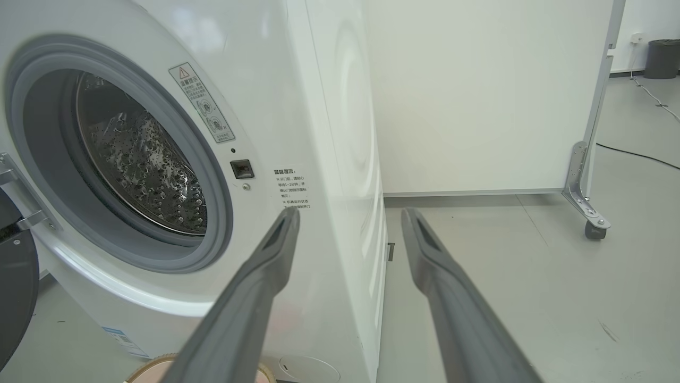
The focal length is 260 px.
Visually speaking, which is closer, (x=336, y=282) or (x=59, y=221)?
(x=336, y=282)

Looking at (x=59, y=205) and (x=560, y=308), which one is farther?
(x=560, y=308)

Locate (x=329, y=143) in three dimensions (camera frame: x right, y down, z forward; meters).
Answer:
(-0.007, -0.067, 0.271)

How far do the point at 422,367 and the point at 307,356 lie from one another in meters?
0.24

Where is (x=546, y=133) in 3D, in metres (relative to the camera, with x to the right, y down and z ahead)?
(0.618, -0.216, 0.740)

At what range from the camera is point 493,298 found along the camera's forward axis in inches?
24.37

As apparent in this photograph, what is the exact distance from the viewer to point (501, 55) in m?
0.67

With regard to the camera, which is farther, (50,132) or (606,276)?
(606,276)

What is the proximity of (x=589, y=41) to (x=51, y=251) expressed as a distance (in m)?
1.24

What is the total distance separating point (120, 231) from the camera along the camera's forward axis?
1.441 feet

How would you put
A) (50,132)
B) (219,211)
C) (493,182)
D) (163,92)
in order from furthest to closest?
(493,182) > (50,132) > (219,211) > (163,92)

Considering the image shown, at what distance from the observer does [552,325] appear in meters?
0.53

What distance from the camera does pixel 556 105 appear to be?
0.70m

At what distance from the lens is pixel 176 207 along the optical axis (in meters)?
0.47

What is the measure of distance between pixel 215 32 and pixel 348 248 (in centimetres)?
25.0

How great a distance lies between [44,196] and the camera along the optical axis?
38.8 centimetres

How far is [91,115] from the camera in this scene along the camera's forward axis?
413 mm

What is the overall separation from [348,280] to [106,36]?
354mm

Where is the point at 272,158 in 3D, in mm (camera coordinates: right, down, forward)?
(-60, -47, 249)

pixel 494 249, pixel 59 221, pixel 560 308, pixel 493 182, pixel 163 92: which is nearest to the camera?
pixel 163 92

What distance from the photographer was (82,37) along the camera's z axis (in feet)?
0.80

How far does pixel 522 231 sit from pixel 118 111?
1029 millimetres

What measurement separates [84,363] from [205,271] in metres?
0.61
